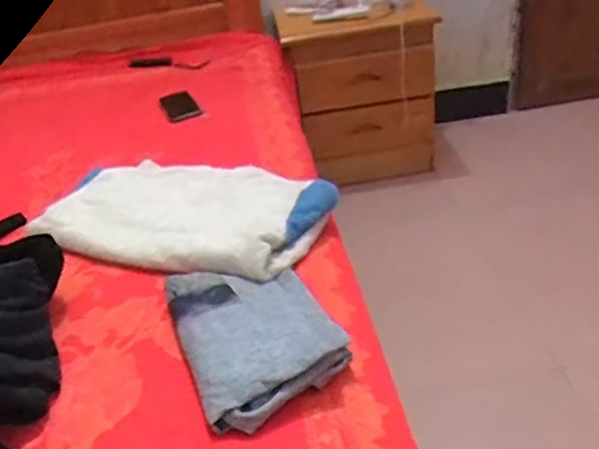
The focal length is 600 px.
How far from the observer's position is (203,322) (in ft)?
2.245

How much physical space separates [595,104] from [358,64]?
3.129 ft

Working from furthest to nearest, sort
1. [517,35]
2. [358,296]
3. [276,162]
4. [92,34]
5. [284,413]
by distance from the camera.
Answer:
[517,35] > [92,34] > [276,162] > [358,296] > [284,413]

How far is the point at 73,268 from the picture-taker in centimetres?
86.9

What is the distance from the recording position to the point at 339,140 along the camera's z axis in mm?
1722

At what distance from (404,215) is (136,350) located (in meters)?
1.231

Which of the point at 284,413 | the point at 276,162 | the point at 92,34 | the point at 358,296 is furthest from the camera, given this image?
the point at 92,34

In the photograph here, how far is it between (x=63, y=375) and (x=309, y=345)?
29.7 cm

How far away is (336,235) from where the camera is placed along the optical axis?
917 millimetres

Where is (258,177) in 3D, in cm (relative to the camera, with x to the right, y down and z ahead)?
(-6.9, -7.9, 100.4)

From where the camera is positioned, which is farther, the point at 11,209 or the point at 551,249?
the point at 551,249

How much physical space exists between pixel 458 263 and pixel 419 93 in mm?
525

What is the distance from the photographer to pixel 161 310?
76.1 cm

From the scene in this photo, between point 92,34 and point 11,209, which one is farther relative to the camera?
point 92,34

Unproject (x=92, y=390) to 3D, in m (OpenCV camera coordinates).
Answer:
(-0.231, 0.186, 0.670)

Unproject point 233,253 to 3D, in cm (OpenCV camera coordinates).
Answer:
(-8.6, 3.9, 78.7)

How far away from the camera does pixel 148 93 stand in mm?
1590

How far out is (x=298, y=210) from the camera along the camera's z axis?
34.14 inches

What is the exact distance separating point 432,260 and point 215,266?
119.2 cm

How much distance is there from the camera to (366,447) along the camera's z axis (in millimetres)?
557

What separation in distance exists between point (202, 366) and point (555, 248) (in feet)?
4.411

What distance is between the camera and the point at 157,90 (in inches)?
62.63

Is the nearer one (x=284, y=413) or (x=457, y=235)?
(x=284, y=413)
